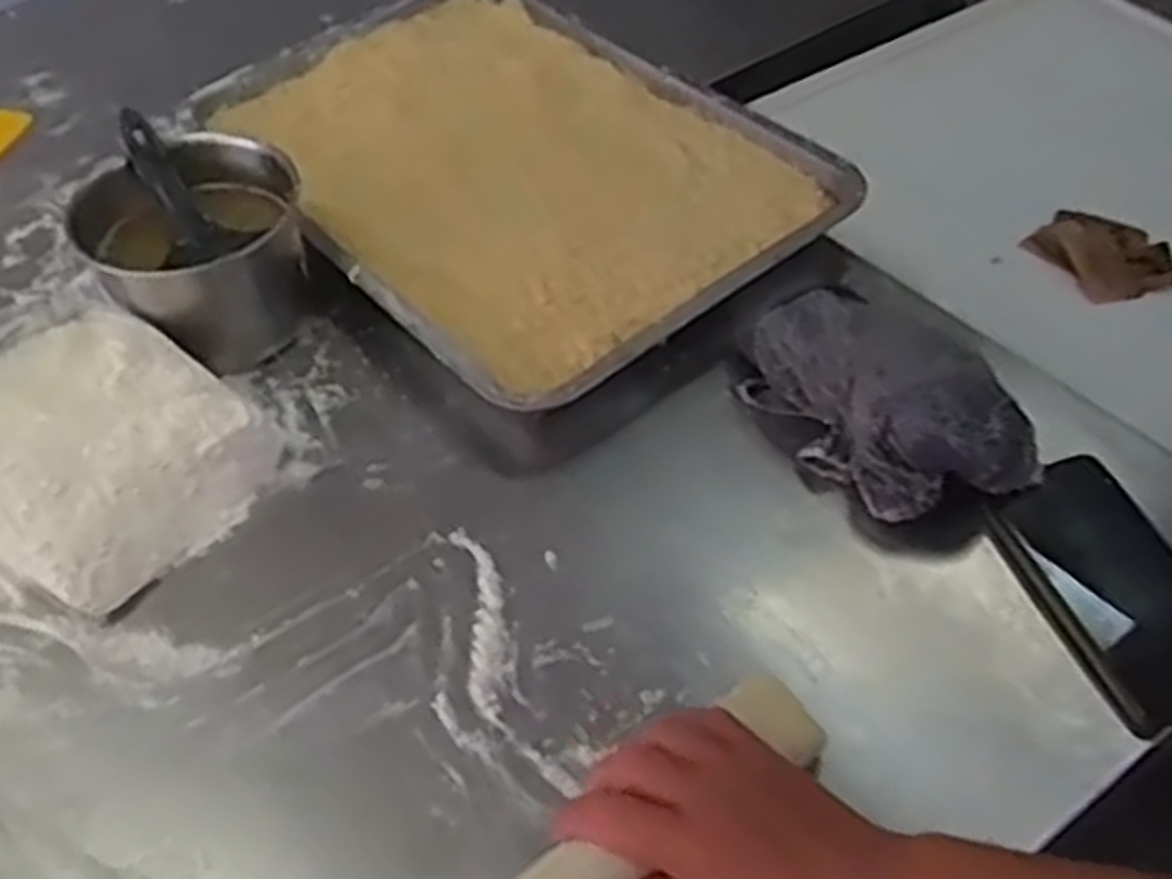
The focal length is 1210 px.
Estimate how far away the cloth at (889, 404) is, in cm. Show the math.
Endpoints: (773, 306), (1019, 490)
Actual span ~ 18.9 cm
Span in the image = sqrt((1019 - 773)**2 + (490 - 306)**2) = 307 px
Distance from the camera = focal length * actual span / span in the image = 1210 * 18.9 / 307 = 74.5 cm
